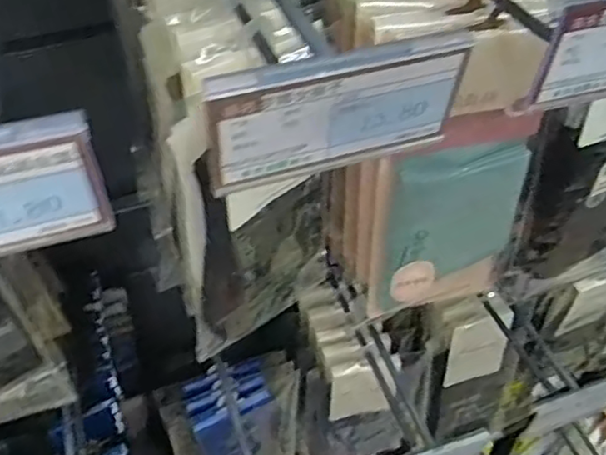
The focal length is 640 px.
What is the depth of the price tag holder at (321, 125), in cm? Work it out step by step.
Endpoints: (206, 140), (459, 85)
Real size ≈ 7.7 cm
Apparent size = √((459 − 206)² + (140 − 85)²) = 259 px
Depth = focal length × real size ÷ apparent size = 640 × 7.7 ÷ 259 = 19.0 cm
